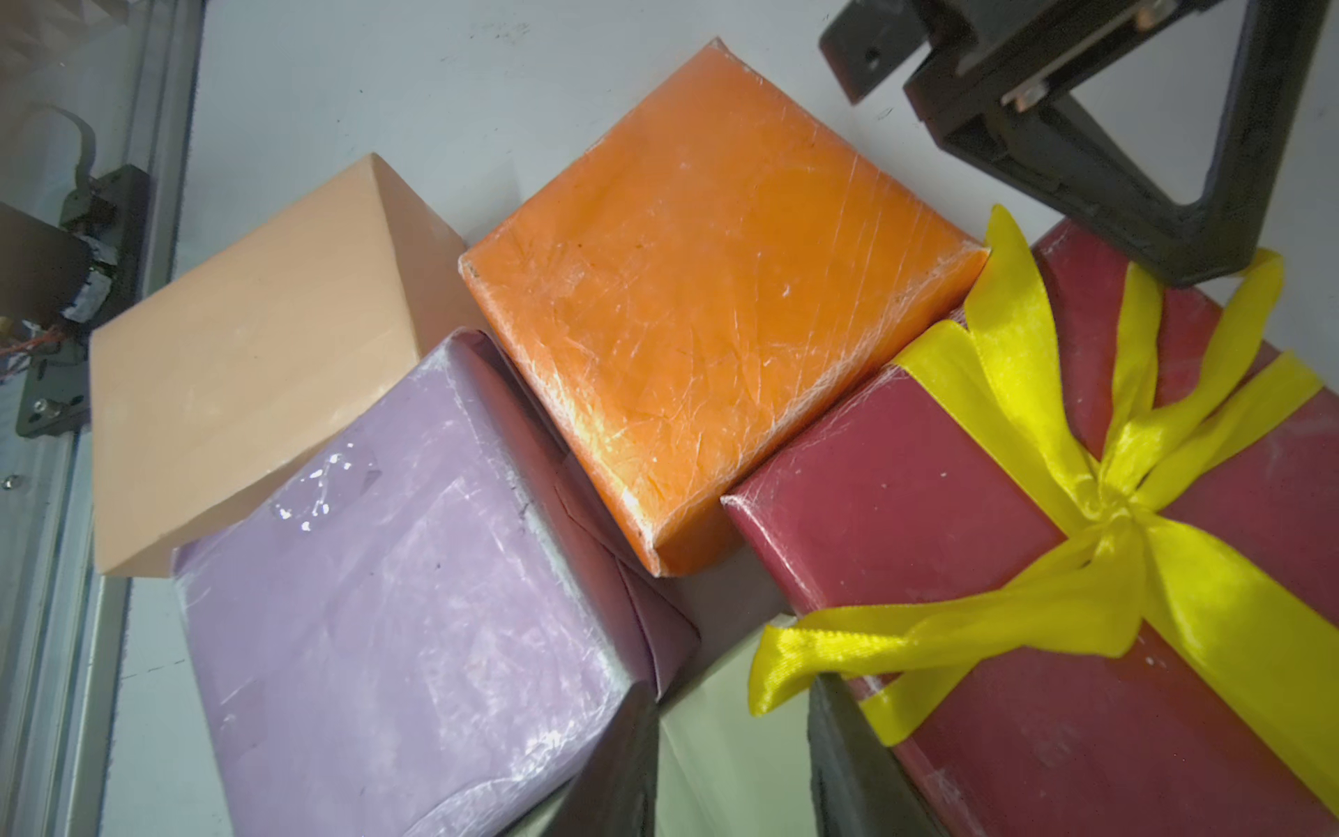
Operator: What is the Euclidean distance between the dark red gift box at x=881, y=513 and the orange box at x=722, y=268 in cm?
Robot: I get 8.5 cm.
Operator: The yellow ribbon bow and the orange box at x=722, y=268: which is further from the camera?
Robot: The more distant is the orange box.
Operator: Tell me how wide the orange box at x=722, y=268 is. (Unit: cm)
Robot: Something like 12.9 cm.
